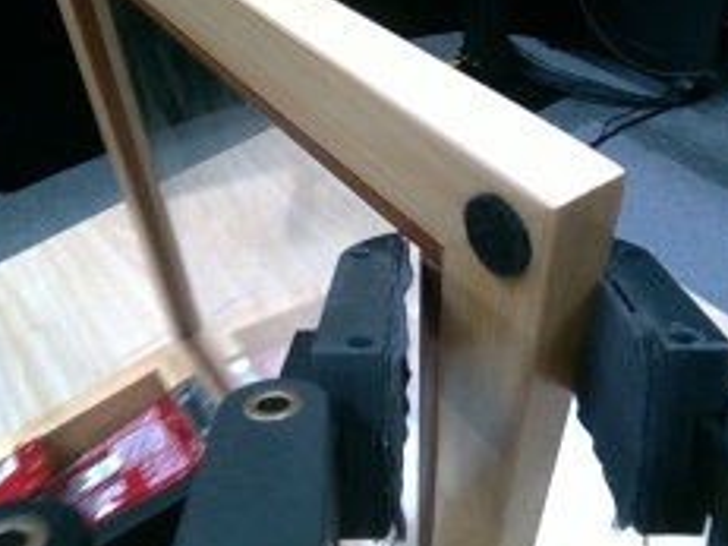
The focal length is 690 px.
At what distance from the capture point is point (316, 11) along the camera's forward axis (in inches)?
4.05

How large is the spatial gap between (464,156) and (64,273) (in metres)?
0.499

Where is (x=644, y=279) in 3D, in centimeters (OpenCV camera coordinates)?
(3.3, 0.1, 7.9)

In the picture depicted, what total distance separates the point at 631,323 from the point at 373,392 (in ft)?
0.094

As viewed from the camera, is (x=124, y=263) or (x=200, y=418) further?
(x=124, y=263)

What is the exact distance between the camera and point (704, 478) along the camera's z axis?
0.229ft

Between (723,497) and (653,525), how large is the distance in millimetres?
11

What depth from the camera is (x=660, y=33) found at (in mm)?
1472

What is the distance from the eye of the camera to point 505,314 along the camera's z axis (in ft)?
0.261

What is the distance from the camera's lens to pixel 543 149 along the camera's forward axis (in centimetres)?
7.4

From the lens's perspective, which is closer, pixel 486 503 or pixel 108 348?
pixel 486 503

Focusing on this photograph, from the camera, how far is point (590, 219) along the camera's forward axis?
0.071 m

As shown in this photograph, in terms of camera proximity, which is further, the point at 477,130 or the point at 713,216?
the point at 713,216

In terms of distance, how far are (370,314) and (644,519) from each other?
38 millimetres

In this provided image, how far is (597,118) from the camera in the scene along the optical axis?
1577 millimetres

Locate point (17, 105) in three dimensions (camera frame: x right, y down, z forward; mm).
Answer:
(-689, -336, 1422)

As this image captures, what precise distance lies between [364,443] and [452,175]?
31 millimetres

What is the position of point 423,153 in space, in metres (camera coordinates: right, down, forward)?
(0.007, -0.014, 0.081)

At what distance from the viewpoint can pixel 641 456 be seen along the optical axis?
0.072 metres

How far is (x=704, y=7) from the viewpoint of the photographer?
1.374 meters

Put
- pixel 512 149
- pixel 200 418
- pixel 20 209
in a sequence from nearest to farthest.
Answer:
1. pixel 512 149
2. pixel 200 418
3. pixel 20 209

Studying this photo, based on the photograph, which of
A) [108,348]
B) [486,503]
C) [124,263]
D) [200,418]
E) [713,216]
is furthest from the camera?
[713,216]
